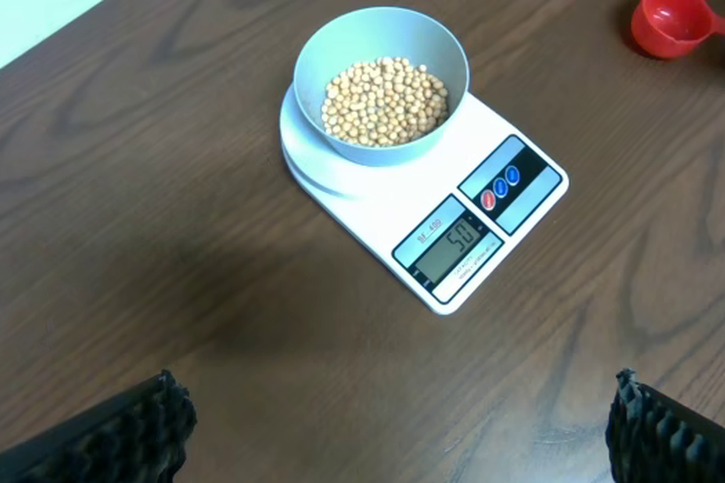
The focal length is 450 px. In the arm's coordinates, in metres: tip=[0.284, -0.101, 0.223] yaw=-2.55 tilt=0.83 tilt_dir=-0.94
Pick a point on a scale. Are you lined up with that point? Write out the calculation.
Scale: pixel (511, 180)
Spot straight below the gripper: (411, 418)
Gap right in the picture ≈ 0.077 m
Gap up in the picture ≈ 0.174 m
Picture right, in the arm's axes = (cos(yaw), sin(yaw)) = (cos(-2.55), sin(-2.55)) = (-0.830, -0.558)
Picture up, in the arm's axes = (-sin(yaw), cos(yaw)) = (0.558, -0.830)
Move = gap right × picture right + gap up × picture up = 0.077 × (-0.830, -0.558) + 0.174 × (0.558, -0.830) = (0.033, -0.187) m
Goal = tip + move = (0.284, -0.101) + (0.033, -0.187) = (0.317, -0.288) m
Distance to move = √(0.033² + (-0.187)²) = 0.190 m
Lined up (within 0.02 m)? 0.190 ≥ 0.02, so no
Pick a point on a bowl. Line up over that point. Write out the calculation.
Bowl: pixel (314, 55)
Spot straight below the gripper: (411, 418)
Gap right in the picture ≈ -0.070 m
Gap up in the picture ≈ 0.244 m
Picture right, in the arm's axes = (cos(yaw), sin(yaw)) = (cos(-2.55), sin(-2.55)) = (-0.830, -0.558)
Picture up, in the arm's axes = (-sin(yaw), cos(yaw)) = (0.558, -0.830)
Move = gap right × picture right + gap up × picture up = -0.070 × (-0.830, -0.558) + 0.244 × (0.558, -0.830) = (0.194, -0.163) m
Goal = tip + move = (0.284, -0.101) + (0.194, -0.163) = (0.478, -0.264) m
Distance to move = √(0.194² + (-0.163)²) = 0.253 m
Lined up before moving (within 0.02 m)? 0.253 ≥ 0.02, so no
